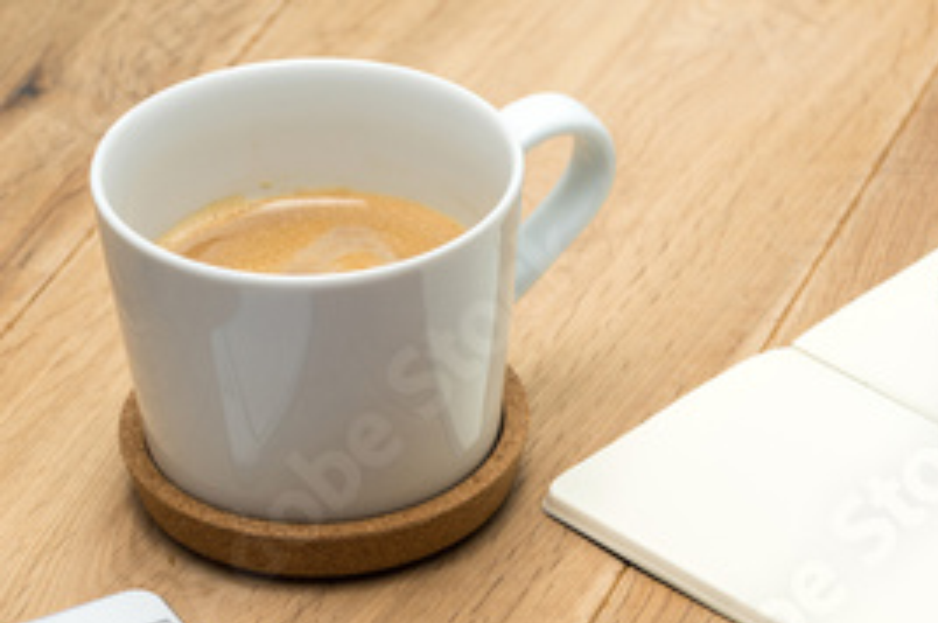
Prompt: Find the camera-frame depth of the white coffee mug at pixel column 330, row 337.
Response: 71.4 cm from the camera.

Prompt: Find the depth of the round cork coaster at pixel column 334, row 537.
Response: 75.0 cm from the camera.

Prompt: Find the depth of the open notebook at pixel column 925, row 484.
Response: 78.5 cm from the camera.

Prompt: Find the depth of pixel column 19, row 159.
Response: 87.4 cm from the camera.

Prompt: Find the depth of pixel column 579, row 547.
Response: 77.5 cm from the camera.

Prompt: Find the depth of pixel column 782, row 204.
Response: 87.6 cm from the camera.

